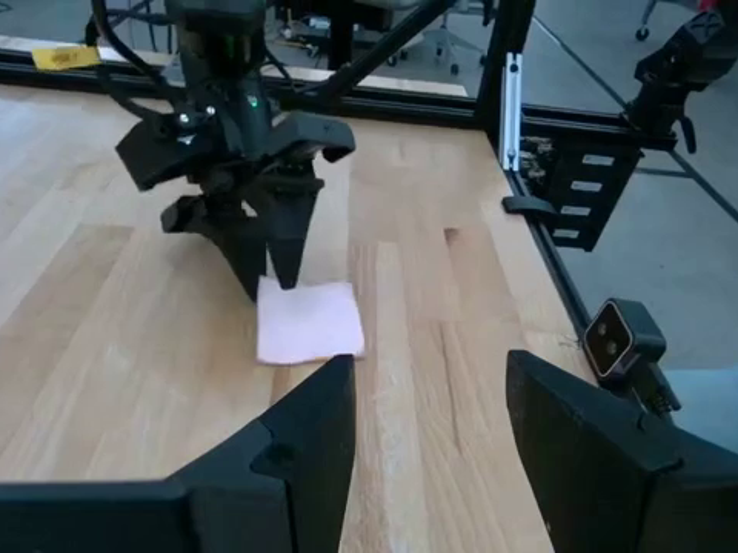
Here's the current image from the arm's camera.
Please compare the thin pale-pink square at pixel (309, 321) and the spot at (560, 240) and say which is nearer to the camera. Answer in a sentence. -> In the depth comparison of the thin pale-pink square at pixel (309, 321) and the spot at (560, 240), the closer one is the thin pale-pink square at pixel (309, 321).
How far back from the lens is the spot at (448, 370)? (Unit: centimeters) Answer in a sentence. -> The camera sees the spot at (448, 370) at a depth of 35.0 centimeters.
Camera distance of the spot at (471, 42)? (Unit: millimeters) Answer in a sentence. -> The z-distance from the camera to the spot at (471, 42) is 3559 millimeters.
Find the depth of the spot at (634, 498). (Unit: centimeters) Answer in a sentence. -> The depth of the spot at (634, 498) is 6.0 centimeters.
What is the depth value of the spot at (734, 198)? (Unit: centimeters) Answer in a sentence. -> The z-distance from the camera to the spot at (734, 198) is 249.7 centimeters.
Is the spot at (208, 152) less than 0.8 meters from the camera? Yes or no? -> yes
